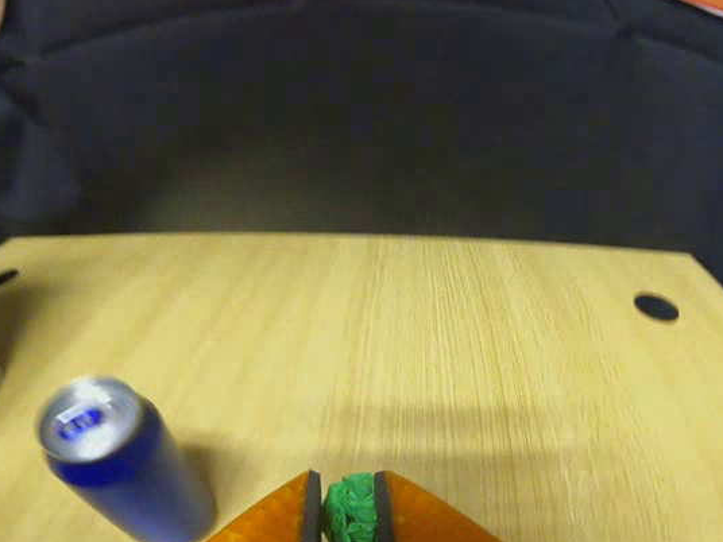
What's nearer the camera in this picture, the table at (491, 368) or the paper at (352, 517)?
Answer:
the paper
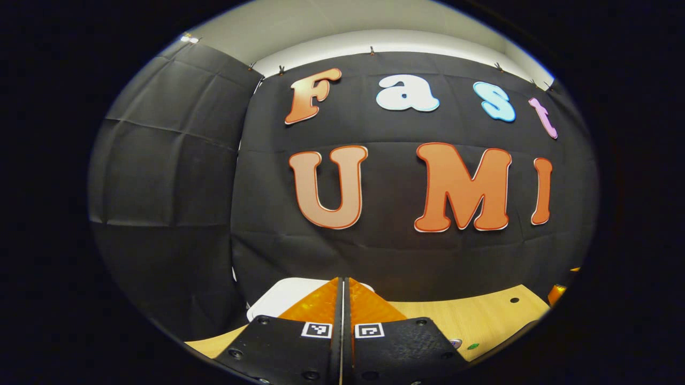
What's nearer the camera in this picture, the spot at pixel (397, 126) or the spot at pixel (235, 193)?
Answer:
the spot at pixel (397, 126)
